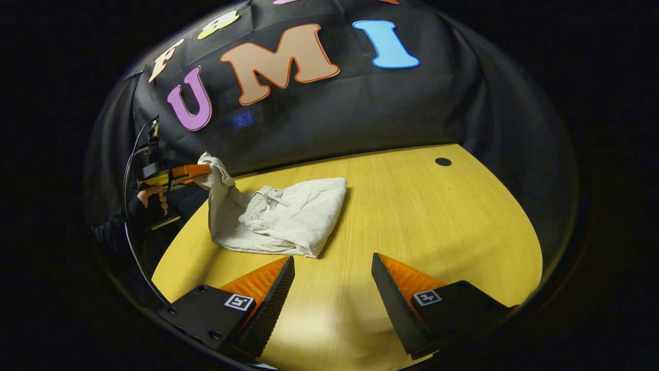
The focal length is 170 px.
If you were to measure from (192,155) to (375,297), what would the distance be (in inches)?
36.41

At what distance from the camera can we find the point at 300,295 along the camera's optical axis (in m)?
0.230

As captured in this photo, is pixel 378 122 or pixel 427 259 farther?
pixel 378 122

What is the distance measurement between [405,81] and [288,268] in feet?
2.035

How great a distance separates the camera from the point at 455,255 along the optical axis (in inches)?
8.12

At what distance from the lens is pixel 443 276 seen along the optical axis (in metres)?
0.185

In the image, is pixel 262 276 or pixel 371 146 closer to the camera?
pixel 262 276

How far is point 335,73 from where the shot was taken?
417 mm

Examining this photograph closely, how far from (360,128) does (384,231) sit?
1.365 feet

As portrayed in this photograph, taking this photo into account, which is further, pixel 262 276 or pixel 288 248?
pixel 288 248

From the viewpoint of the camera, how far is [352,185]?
473mm

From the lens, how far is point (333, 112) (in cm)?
51.7

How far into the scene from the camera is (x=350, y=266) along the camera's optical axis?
263 mm

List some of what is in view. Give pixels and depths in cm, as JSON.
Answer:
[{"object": "counter", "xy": [437, 222], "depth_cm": 28.0}, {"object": "trousers", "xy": [288, 216], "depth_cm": 37.0}]

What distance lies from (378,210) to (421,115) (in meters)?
0.420

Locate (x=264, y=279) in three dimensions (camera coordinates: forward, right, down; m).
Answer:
(0.101, -0.050, 0.078)

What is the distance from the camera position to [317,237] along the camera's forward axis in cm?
29.5

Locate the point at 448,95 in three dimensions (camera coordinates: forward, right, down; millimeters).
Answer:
(382, 421, -383)
